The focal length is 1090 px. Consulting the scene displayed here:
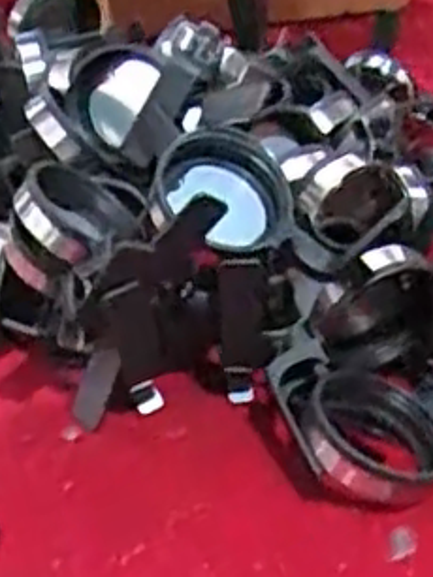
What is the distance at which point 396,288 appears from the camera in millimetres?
616

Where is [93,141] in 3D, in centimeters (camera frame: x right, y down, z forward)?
(-7.7, -9.2, 67.6)

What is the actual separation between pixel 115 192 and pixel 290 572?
0.836 ft

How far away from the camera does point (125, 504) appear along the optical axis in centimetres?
53.7

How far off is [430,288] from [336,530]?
0.162 m

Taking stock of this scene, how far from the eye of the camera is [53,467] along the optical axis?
0.572 meters

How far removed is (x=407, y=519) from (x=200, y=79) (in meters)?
0.295

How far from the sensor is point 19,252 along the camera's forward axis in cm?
62.7

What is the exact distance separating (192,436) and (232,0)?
0.684 metres

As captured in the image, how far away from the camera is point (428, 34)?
1.348 meters

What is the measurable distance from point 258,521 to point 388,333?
5.69 inches

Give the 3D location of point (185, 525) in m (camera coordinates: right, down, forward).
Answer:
(-0.015, 0.113, 0.522)

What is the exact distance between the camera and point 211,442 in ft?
1.900

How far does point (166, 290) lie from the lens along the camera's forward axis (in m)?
0.604

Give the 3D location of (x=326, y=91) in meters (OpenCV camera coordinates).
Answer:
(0.075, -0.136, 0.737)

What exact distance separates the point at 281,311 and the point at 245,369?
3.8 centimetres

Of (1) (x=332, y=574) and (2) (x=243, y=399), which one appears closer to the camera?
(1) (x=332, y=574)

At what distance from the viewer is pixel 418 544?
503 millimetres

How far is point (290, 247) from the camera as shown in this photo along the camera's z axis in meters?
0.559
